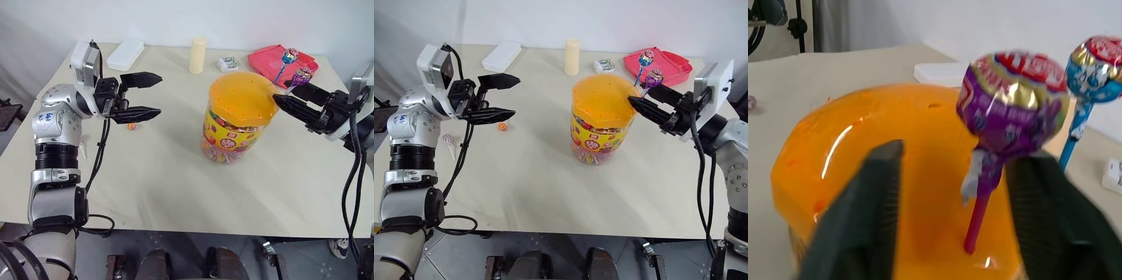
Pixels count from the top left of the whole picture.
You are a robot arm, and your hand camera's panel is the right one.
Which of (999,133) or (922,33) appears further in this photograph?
(922,33)

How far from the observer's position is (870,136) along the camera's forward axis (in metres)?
0.143

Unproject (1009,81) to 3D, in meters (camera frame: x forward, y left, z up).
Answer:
(0.067, -0.017, 0.013)

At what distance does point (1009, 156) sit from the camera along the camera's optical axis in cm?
7.3

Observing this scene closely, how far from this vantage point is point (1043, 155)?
3.15 inches

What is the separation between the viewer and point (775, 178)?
14.5cm

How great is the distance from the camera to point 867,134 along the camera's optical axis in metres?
0.144

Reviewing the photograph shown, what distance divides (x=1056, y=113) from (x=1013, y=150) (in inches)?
0.51

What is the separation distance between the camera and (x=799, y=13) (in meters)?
1.003

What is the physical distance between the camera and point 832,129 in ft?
0.491

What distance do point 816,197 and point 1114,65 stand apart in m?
0.132

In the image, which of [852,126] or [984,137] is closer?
[984,137]

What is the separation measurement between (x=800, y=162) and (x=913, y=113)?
0.193ft

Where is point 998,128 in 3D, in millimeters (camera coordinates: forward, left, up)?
(67, -14, 3)

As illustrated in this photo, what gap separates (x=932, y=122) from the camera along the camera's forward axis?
14.8 centimetres

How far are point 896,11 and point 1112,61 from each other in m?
0.977
